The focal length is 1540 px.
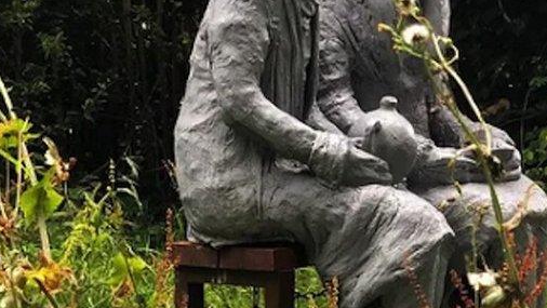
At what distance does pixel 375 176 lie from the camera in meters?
4.24

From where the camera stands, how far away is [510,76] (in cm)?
848

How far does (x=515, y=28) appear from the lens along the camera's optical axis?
8.31 m

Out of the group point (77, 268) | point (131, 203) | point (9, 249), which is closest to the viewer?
point (9, 249)

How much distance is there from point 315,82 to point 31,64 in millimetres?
3562

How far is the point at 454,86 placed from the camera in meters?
6.72

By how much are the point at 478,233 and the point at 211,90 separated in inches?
35.3

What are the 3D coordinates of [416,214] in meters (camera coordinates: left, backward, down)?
(-0.39, -4.18, 0.16)

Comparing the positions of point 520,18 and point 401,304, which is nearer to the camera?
point 401,304

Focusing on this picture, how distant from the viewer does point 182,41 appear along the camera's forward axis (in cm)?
837

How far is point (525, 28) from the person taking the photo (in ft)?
27.6

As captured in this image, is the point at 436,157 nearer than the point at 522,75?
Yes

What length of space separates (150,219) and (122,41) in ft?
3.39

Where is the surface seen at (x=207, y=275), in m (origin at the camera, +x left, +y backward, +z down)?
(0.19, -4.41, 0.35)

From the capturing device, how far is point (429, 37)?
176 centimetres

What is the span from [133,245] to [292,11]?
2.80 meters

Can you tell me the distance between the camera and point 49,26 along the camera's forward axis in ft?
26.4

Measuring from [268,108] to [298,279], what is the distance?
2379mm

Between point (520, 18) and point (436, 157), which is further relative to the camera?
point (520, 18)

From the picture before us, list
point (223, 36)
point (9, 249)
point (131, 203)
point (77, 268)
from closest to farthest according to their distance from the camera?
point (9, 249), point (223, 36), point (77, 268), point (131, 203)

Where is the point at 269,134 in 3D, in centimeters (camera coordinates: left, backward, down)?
(1, -414, -5)

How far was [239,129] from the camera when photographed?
422cm

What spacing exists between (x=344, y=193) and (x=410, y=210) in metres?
0.18
